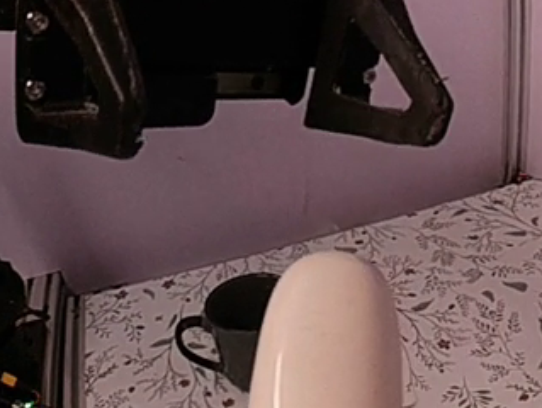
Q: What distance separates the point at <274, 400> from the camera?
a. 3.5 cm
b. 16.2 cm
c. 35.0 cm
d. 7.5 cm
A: d
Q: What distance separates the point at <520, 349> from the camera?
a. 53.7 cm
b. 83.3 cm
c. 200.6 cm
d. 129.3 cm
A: a
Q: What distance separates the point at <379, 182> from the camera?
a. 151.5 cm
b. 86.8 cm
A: b
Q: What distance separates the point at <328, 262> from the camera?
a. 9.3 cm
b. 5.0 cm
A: a
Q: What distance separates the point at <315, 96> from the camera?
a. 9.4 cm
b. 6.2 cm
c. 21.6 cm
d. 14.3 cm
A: c
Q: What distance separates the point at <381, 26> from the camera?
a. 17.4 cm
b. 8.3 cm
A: a
